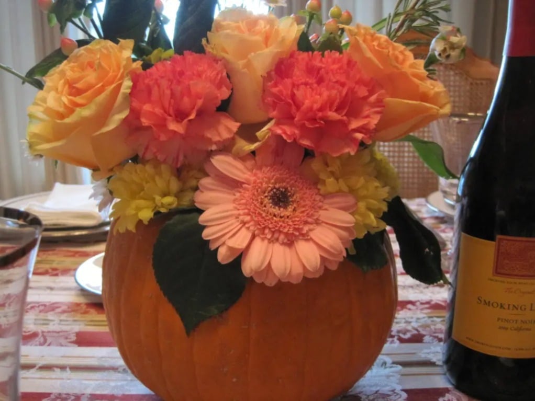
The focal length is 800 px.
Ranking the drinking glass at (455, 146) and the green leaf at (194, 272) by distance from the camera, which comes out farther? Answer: Probably the drinking glass.
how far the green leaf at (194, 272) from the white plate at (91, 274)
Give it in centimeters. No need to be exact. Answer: It's about 31 centimeters.
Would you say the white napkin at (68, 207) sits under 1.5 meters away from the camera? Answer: yes
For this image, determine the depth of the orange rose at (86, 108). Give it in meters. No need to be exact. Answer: The orange rose at (86, 108) sits about 0.48 meters away.
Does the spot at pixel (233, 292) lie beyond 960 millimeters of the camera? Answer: no
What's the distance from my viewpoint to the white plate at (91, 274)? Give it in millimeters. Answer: It's roughly 781 millimeters from the lens.
